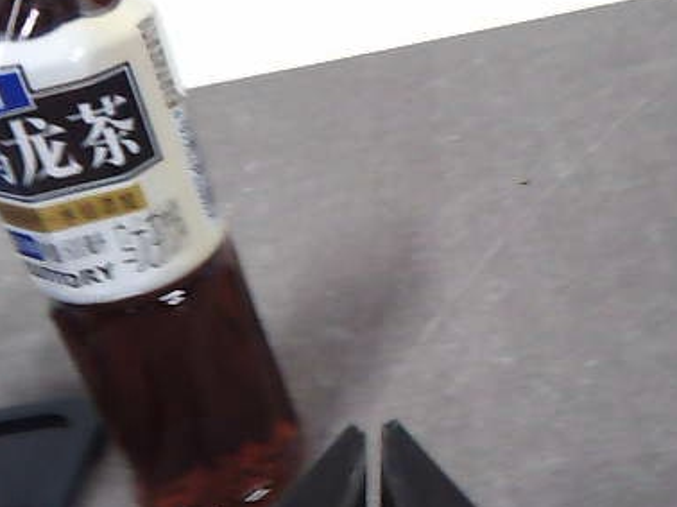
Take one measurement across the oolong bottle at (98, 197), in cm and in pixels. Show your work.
Real size ≈ 5.9 cm
Endpoints: (11, 241), (195, 149)
Size in the image = √((195 - 11)² + (241 - 149)²) = 206 px
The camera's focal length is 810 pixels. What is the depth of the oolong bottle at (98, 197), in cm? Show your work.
Distance = focal length × real size / size in the image = 810 × 5.9 / 206 = 23.2 cm
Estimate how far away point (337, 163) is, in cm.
51.2
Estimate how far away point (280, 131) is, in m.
0.577
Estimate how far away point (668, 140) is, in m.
0.450
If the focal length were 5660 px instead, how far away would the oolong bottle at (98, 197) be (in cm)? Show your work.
Distance = focal length × real size / size in the image = 5660 × 5.9 / 206 = 162.1 cm
